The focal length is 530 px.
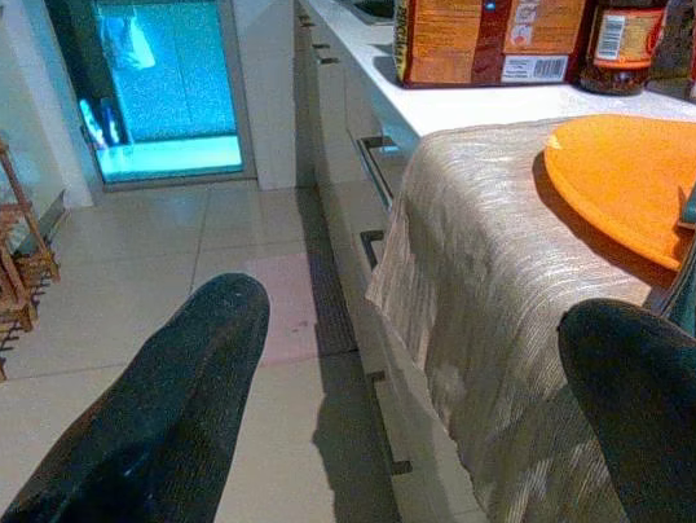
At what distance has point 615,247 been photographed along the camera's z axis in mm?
239

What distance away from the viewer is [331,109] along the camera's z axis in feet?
3.498

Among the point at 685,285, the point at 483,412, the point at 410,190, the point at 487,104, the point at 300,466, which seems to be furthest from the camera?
the point at 300,466

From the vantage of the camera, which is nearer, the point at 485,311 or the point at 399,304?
the point at 485,311

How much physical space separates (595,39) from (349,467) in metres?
0.823

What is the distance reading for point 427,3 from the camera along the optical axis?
1.574 ft

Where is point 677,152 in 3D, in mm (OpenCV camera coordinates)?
(210, -70, 324)

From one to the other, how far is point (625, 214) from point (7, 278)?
56.99 inches

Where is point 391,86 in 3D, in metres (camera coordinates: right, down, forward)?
(0.045, -0.180, 0.543)

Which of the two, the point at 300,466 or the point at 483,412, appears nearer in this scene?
the point at 483,412

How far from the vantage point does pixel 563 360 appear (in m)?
0.101

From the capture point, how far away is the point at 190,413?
0.217 ft

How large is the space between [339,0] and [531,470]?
1.198 meters

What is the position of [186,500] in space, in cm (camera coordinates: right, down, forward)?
(-2.0, 3.0, 6.7)

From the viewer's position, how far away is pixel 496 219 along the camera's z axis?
0.277 metres

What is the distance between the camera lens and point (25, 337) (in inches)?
53.52

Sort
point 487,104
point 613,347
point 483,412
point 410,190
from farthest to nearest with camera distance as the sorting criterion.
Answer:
point 487,104, point 410,190, point 483,412, point 613,347

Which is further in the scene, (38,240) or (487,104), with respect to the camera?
(38,240)

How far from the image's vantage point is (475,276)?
279mm

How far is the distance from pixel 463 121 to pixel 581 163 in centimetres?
15.4

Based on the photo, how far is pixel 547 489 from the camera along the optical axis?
0.201m

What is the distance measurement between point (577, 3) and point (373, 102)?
0.721 feet

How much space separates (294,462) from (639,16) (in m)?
0.903
